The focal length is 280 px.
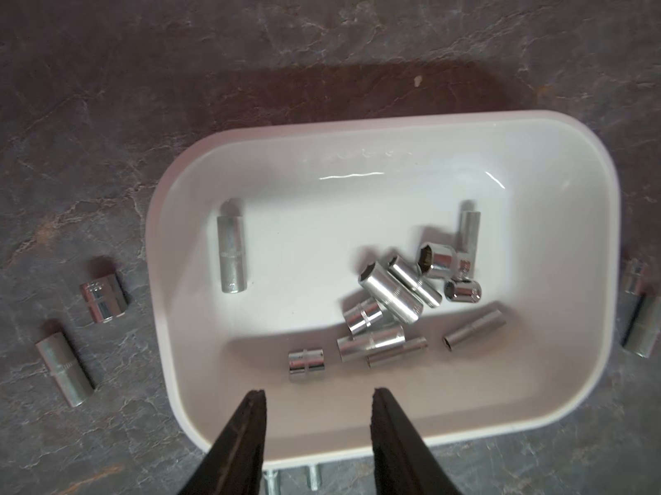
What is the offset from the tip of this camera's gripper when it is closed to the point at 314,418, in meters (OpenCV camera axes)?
(-0.006, 0.048, 0.075)

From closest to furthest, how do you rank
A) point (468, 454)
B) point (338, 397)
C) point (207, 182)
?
point (207, 182), point (338, 397), point (468, 454)

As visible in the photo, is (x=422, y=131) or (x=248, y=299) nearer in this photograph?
(x=422, y=131)

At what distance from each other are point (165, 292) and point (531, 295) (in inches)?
9.35

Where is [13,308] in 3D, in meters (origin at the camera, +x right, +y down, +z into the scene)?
(-0.217, 0.039, 0.179)

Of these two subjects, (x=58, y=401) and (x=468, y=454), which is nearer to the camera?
(x=58, y=401)

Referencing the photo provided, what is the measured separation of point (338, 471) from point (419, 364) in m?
0.11

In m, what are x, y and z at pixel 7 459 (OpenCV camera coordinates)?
(-0.234, 0.144, 0.190)

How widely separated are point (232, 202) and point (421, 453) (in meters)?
0.17

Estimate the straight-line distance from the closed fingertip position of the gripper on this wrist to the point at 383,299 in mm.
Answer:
108

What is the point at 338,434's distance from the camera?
160mm

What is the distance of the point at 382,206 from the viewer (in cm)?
20.2

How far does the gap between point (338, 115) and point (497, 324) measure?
0.18 metres

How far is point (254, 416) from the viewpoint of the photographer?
0.08 m

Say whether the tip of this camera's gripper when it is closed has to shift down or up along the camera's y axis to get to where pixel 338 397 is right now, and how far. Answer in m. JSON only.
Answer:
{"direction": "down", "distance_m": 0.043}

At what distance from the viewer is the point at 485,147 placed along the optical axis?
0.584ft

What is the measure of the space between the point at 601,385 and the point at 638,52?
251 millimetres

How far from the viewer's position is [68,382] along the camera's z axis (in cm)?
17.8

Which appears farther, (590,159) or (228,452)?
(590,159)

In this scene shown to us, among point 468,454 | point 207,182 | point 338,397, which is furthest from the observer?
point 468,454

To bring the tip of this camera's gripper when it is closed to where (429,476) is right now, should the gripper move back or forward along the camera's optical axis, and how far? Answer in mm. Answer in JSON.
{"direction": "back", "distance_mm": 34}

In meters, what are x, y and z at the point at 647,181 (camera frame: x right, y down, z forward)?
(0.251, -0.049, 0.233)

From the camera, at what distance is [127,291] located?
188 millimetres

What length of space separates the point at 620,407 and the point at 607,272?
0.604 feet

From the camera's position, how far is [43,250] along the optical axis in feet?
0.58

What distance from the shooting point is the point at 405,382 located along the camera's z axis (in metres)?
0.20

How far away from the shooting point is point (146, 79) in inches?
6.91
